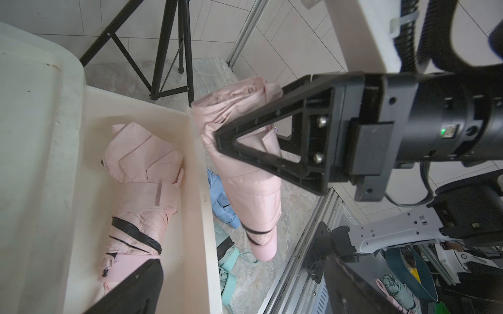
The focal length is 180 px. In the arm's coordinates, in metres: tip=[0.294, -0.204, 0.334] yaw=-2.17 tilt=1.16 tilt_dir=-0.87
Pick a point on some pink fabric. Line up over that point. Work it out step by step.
Pink fabric: at (142, 160)
Where the gripper would land: (171, 282)
Gap right in the picture ≈ -0.072 m
Gap up in the picture ≈ 0.108 m
Picture right, in the arm's axes = (cos(yaw), sin(yaw)) = (cos(-2.17), sin(-2.17)) = (-0.564, -0.826)
Picture up, in the arm's axes = (-sin(yaw), cos(yaw)) = (0.826, -0.564)
Move = gap right · picture right + gap up · picture up = -0.072 · (-0.564, -0.826) + 0.108 · (0.826, -0.564) = (0.130, -0.001) m
Goal = tip + move = (0.294, -0.204) + (0.130, -0.001) = (0.424, -0.205) m
Distance to move = √(0.130² + (-0.001)²) = 0.130 m
Lined up before moving (within 0.02 m)? 0.130 ≥ 0.02, so no
